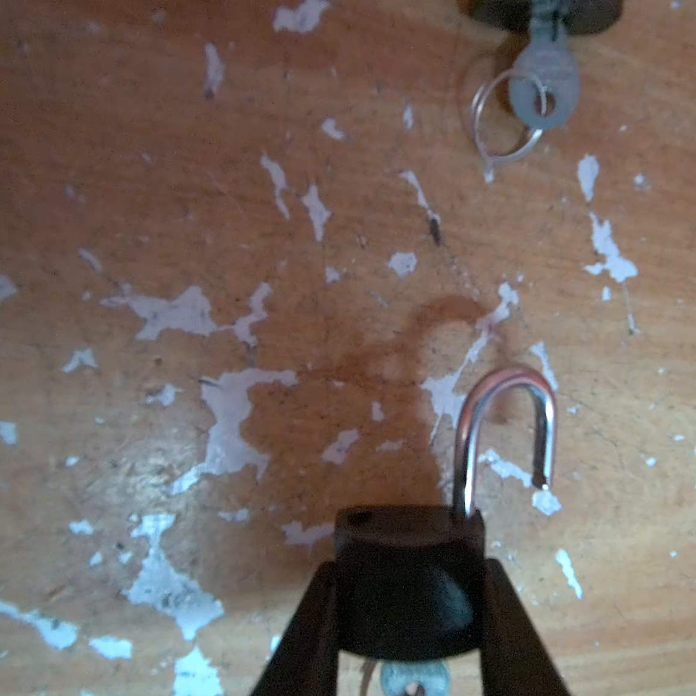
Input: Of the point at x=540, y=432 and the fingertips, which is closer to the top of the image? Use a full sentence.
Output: The point at x=540, y=432 is nearer the top of the image than the fingertips.
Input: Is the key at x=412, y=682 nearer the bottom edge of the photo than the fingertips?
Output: Yes.
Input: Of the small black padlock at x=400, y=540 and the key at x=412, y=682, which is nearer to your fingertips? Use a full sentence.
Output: Between the small black padlock at x=400, y=540 and the key at x=412, y=682, the end effector is closest to the small black padlock.
